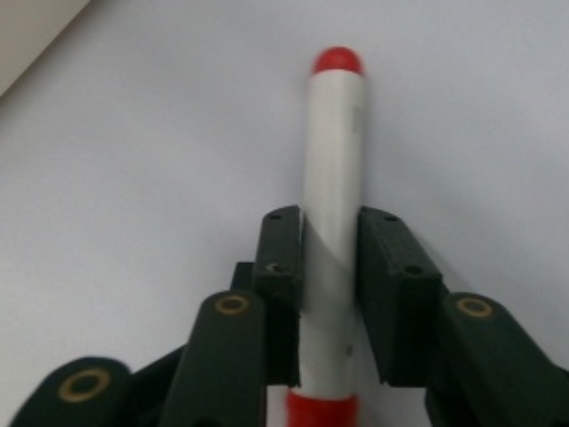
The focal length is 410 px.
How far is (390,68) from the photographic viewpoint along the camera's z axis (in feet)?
0.393

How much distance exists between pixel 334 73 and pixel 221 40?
4.6 cm

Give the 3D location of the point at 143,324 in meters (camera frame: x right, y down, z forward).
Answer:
(-0.038, 0.030, 0.108)

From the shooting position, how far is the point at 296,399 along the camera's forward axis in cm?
8.8

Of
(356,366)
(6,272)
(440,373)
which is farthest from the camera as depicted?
(6,272)

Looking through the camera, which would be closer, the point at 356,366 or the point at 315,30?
the point at 356,366

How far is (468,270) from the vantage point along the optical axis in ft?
0.357

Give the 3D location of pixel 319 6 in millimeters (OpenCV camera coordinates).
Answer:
(11, -64, 124)

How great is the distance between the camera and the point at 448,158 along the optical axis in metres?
0.115

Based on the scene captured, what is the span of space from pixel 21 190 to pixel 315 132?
0.085 metres

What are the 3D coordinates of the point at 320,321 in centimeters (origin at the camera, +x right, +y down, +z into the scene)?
(0.8, 2.3, 8.8)

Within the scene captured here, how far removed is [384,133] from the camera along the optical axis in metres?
0.116

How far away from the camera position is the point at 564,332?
10.6 cm

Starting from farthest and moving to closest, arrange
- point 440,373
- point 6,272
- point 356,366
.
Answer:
point 6,272 → point 356,366 → point 440,373

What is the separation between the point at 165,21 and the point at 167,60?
0.013 m

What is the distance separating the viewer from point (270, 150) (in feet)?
0.380

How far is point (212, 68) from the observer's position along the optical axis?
120mm

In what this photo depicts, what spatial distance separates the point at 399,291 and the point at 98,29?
0.381 feet

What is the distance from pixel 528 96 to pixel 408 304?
0.084m

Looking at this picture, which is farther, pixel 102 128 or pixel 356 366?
pixel 102 128

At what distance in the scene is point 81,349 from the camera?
0.107 metres

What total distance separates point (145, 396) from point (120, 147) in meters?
0.076
